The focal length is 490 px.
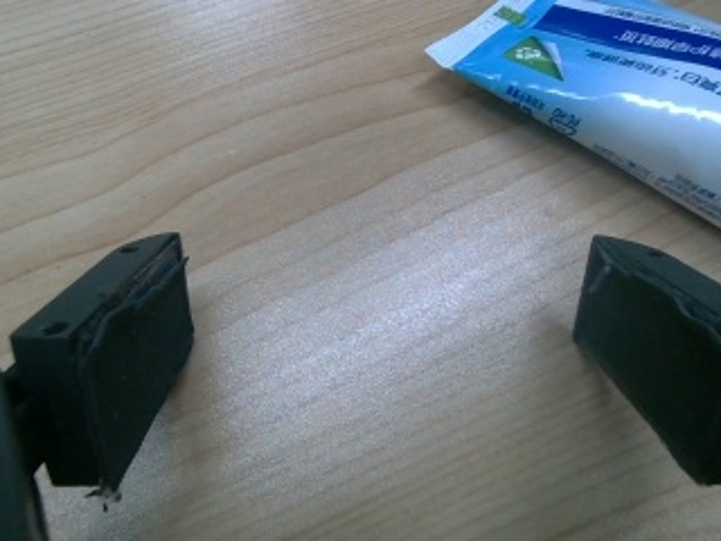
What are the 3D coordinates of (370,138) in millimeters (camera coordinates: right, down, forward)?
(2, -34, 124)

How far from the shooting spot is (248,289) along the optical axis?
106 mm

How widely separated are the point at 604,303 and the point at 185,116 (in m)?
0.107

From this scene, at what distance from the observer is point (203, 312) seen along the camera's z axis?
0.104 m

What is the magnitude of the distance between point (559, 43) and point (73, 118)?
0.404 ft

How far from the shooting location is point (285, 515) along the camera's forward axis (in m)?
0.088

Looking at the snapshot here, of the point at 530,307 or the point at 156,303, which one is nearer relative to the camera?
the point at 156,303

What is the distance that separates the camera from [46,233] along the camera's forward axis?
0.360ft

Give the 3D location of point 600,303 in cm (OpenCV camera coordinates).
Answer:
(3.4, 0.5, 6.9)

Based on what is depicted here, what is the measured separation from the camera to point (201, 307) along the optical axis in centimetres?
10.4

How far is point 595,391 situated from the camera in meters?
0.100

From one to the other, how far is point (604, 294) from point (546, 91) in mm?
64

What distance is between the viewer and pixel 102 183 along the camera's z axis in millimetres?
116

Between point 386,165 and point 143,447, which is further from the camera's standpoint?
point 386,165

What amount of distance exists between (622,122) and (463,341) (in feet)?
0.195

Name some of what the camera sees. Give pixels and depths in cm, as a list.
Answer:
- toothpaste (668, 102): 10.4 cm

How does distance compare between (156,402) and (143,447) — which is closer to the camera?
(156,402)

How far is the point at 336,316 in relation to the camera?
0.104 m
